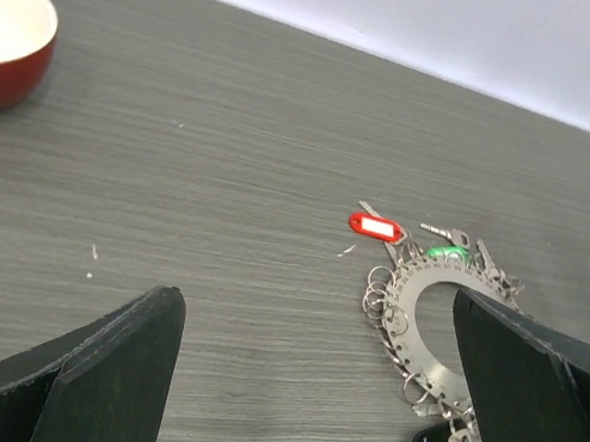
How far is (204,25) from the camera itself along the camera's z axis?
1.691 ft

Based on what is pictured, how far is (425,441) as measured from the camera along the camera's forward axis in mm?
291

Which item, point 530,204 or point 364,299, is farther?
point 530,204

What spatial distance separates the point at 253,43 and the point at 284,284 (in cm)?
30.7

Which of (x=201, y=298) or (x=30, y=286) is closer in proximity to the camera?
(x=30, y=286)

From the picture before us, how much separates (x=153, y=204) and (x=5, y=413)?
0.944ft

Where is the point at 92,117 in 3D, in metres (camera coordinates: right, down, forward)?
(-0.157, -0.080, 0.380)

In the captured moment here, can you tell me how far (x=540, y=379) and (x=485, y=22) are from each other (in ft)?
2.064

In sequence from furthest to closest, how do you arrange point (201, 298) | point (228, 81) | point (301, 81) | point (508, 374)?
point (301, 81), point (228, 81), point (201, 298), point (508, 374)

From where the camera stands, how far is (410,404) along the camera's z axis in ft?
1.025

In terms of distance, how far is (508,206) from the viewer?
19.87 inches

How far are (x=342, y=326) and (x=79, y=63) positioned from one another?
31.0cm

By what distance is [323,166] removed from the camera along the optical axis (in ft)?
1.438

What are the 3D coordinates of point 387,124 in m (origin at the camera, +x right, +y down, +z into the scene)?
(0.103, -0.106, 0.519)

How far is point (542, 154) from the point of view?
1.994 ft

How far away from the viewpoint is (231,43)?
1.680ft

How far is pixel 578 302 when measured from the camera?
0.442 meters

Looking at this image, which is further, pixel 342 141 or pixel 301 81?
pixel 301 81

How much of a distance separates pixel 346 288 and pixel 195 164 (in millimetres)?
157

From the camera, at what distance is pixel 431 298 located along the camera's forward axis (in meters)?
0.381

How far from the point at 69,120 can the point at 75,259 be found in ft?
0.417

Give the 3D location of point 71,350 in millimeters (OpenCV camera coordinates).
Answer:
(-46, 27, 98)

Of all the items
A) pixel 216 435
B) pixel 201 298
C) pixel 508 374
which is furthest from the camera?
pixel 201 298
